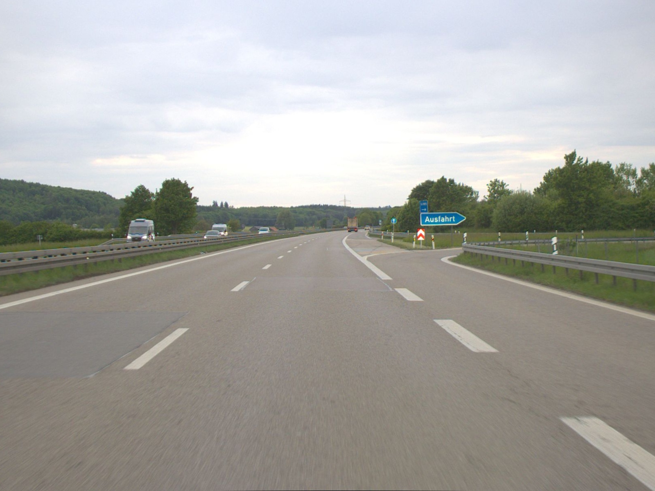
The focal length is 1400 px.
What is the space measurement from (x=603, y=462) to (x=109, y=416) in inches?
160

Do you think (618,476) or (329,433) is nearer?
(618,476)

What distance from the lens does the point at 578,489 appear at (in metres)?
8.20

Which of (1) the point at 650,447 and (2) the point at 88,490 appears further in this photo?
(1) the point at 650,447

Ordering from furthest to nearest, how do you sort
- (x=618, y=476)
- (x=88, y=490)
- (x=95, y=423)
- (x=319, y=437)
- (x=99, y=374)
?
(x=99, y=374)
(x=95, y=423)
(x=319, y=437)
(x=618, y=476)
(x=88, y=490)

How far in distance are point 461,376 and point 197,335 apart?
5.93 m

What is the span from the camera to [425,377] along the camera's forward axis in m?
14.3

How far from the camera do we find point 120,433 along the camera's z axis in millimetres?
10320

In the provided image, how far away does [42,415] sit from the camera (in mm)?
11294

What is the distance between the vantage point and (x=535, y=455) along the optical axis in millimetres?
9494

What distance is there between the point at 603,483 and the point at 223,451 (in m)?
2.60

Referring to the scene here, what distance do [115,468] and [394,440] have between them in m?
2.20

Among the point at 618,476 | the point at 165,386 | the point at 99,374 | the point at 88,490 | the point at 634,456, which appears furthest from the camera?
the point at 99,374

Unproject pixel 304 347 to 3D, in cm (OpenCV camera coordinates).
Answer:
(-28, 129, 1772)

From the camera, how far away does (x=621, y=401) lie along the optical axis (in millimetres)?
12323

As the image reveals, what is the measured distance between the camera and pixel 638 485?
8372 mm

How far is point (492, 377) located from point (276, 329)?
22.0 ft

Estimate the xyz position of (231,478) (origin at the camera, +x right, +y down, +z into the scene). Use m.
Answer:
(-0.59, 1.41, 8.52)

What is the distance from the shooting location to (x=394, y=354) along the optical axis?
16.9 metres

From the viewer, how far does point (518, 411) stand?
11609mm

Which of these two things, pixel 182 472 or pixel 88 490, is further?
pixel 182 472

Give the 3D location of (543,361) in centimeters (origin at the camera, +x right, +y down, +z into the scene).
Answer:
(246, 131, 1599)

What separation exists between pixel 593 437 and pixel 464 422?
1145 mm
